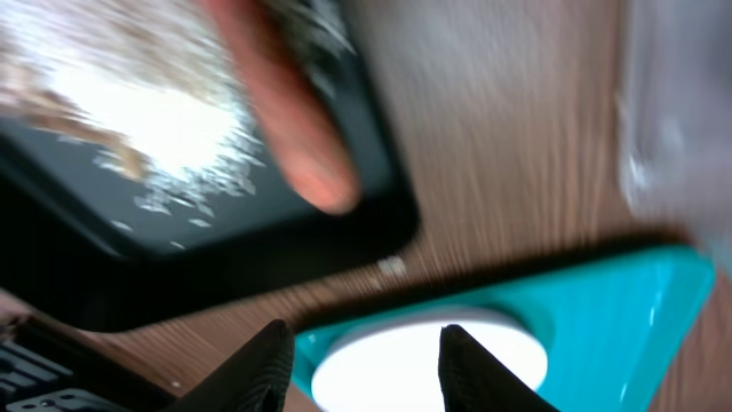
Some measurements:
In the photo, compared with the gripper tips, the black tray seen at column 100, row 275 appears higher.
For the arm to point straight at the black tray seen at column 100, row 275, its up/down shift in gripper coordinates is 5.0 centimeters down.
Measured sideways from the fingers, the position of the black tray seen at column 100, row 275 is 14.5 centimeters to the left.
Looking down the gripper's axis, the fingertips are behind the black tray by 9.3 centimeters.
